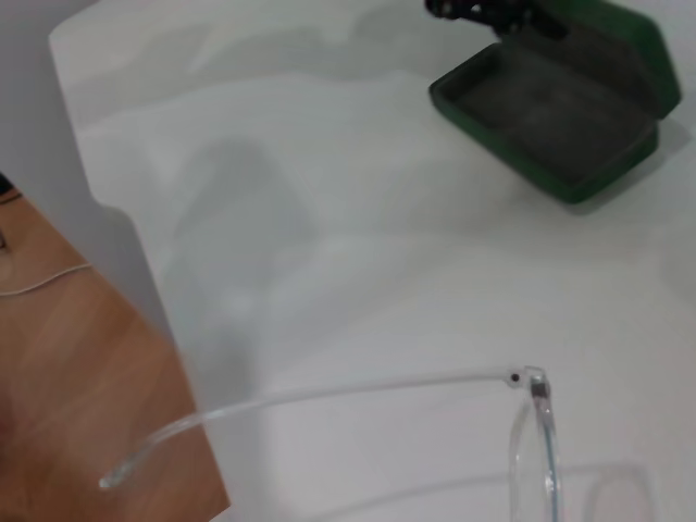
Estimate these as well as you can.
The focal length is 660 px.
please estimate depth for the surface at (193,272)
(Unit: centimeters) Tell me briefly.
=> In camera coordinates, the surface at (193,272) has a depth of 45.7 cm.
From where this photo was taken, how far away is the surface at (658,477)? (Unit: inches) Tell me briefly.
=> The depth of the surface at (658,477) is 11.5 in.
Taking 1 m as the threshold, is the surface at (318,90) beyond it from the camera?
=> No.
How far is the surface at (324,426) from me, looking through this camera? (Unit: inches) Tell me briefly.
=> The depth of the surface at (324,426) is 13.9 in.
